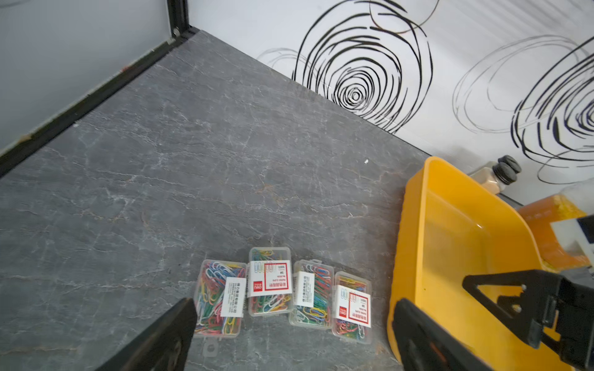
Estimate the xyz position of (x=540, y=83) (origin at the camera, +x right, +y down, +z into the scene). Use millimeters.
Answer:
(488, -195, 413)

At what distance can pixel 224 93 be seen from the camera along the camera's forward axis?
0.391 metres

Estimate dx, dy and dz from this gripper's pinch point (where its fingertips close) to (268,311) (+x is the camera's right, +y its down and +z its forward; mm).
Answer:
(-30, 76, 132)

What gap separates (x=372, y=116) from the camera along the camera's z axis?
549 mm

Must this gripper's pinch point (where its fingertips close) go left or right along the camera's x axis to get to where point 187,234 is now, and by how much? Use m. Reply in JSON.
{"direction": "left", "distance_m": 0.133}

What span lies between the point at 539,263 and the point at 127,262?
2.004ft

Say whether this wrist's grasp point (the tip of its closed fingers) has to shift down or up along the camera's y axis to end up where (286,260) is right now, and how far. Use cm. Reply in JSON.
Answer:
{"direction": "down", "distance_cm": 3.4}

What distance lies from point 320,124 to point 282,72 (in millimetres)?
179

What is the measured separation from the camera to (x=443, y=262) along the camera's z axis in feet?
1.219

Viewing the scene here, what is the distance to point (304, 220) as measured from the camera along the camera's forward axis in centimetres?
32.2

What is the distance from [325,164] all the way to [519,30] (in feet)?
1.330

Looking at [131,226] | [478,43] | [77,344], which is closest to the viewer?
[77,344]

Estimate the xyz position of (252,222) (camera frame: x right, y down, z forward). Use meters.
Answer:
(-0.060, 0.046, 0.293)

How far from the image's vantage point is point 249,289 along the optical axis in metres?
0.230

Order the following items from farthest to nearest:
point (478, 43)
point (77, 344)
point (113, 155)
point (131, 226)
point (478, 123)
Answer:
point (478, 123), point (478, 43), point (113, 155), point (131, 226), point (77, 344)

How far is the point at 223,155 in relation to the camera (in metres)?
0.327

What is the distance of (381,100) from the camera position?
1.696 feet

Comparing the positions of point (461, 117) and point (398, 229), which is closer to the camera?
point (398, 229)

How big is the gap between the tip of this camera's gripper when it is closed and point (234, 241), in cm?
19.4

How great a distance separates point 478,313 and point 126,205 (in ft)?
1.801

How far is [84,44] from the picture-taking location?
31.6cm

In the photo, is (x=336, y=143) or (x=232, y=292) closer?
(x=232, y=292)

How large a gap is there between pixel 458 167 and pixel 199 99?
26.50 inches

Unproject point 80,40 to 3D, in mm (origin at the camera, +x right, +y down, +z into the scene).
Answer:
(-320, -205, 309)

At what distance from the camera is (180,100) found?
34.9 centimetres

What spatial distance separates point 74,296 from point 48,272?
0.035m
